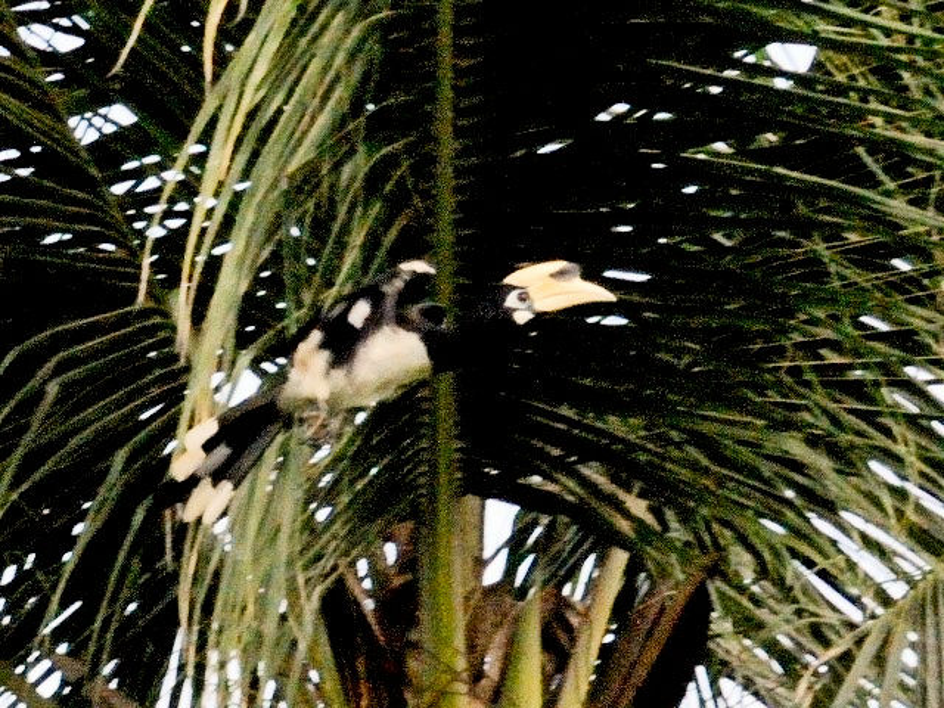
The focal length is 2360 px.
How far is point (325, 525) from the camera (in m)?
3.20
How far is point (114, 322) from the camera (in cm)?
330.0
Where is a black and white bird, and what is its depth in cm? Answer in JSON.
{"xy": [365, 366], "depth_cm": 329.5}
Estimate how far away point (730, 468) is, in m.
3.19
